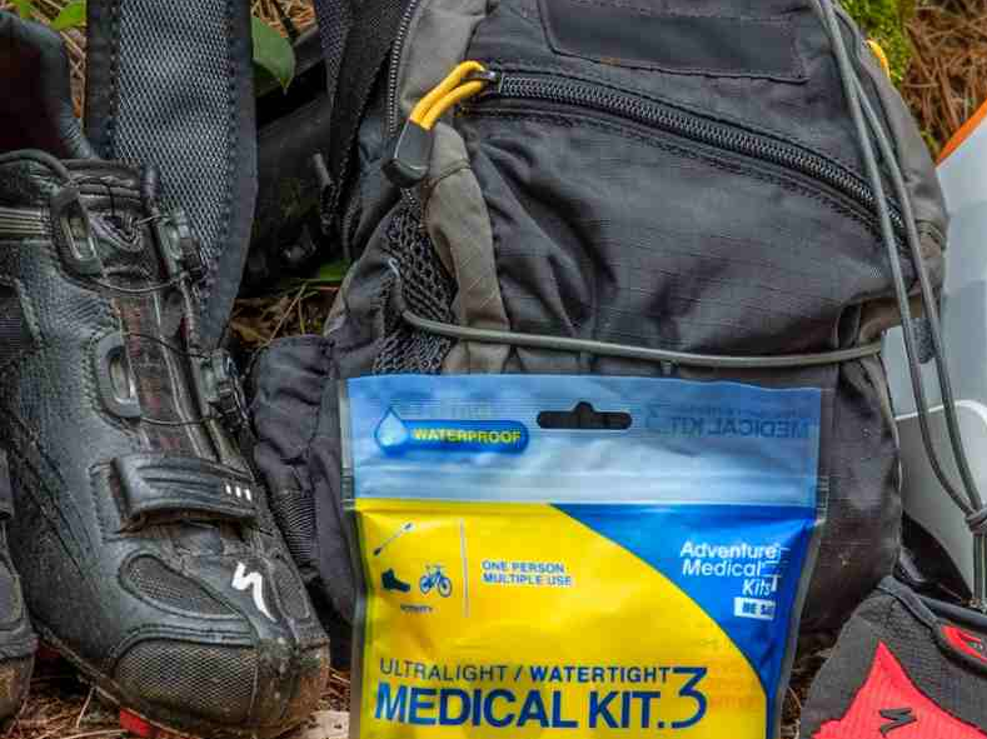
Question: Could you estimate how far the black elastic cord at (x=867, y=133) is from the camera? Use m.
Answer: 0.960

